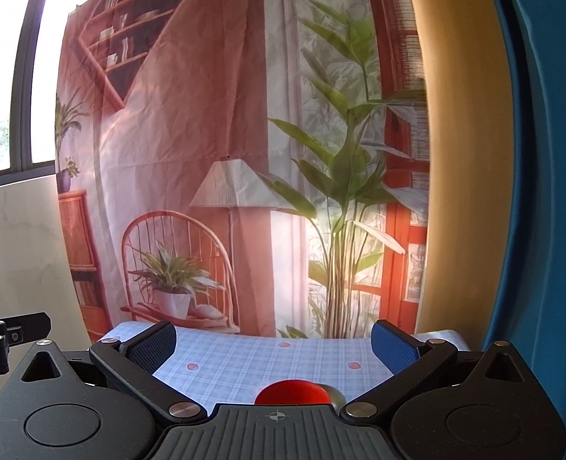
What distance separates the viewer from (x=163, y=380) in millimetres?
557

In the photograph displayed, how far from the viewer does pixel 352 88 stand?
0.66 meters

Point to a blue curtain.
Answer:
[548,212]

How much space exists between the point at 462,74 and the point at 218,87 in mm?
652

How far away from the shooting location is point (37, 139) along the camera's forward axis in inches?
43.93

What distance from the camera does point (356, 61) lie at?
637 mm

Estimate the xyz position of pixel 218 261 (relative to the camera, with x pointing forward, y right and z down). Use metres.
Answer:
(0.835, -0.183, 0.087)

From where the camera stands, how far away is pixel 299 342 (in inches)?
28.26

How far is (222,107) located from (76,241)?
779 mm

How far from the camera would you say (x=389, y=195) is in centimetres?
69.1

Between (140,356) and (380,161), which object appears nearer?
(140,356)

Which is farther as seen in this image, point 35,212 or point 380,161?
point 35,212

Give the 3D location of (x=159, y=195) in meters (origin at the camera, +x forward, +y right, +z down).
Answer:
(0.836, -0.362, -0.105)

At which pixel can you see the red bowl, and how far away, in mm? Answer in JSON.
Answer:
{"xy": [291, 393], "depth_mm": 452}

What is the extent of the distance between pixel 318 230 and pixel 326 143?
0.705 ft

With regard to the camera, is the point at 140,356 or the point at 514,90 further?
the point at 514,90

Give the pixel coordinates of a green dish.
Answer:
(334, 395)

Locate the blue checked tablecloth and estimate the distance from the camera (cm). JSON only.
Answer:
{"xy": [247, 362], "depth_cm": 63.1}

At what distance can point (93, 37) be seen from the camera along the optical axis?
30.92 inches

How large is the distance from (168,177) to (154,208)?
0.11 m

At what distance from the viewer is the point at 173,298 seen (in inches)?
35.48
